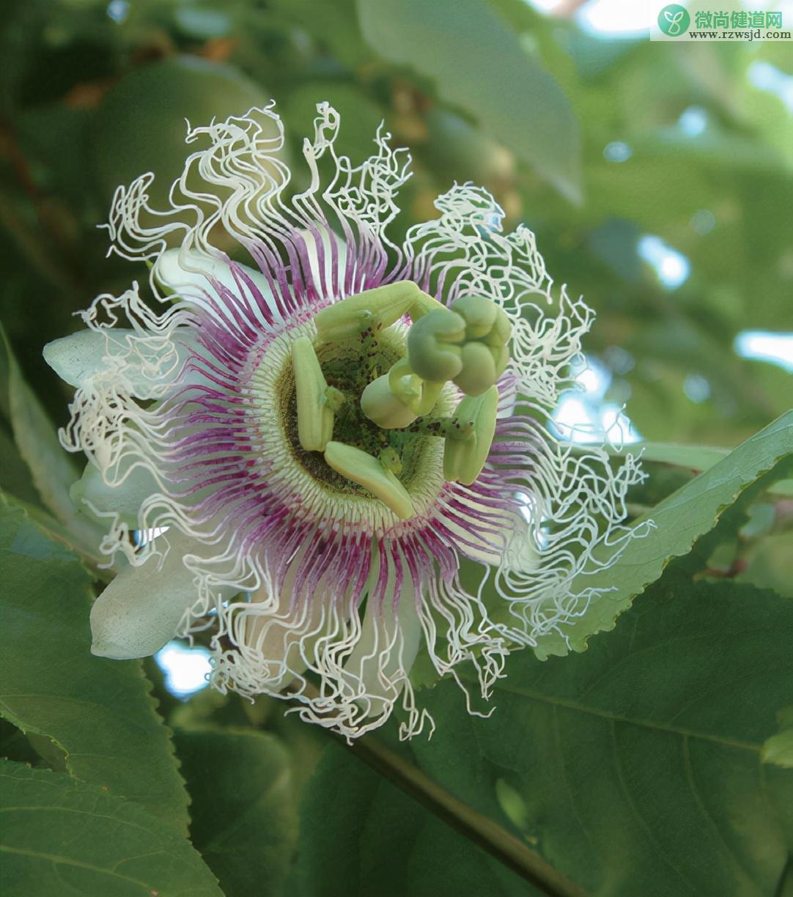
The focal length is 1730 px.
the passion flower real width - 3 in
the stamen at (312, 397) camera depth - 8 in
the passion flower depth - 8 in
